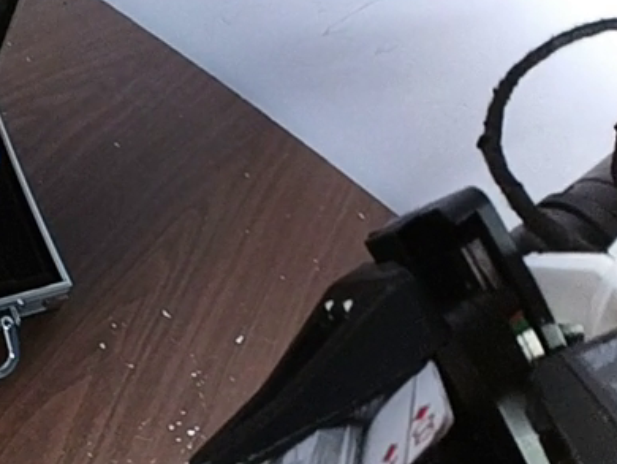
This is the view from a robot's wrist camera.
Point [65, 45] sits 56 cm from the camera.
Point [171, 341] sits 40 cm from the camera.
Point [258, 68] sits 75 cm from the camera.
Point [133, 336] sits 39 cm from the camera.
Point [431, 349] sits 12 cm from the camera.
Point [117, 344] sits 37 cm from the camera.
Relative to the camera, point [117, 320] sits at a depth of 39 cm.
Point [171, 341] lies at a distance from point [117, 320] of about 5 cm.
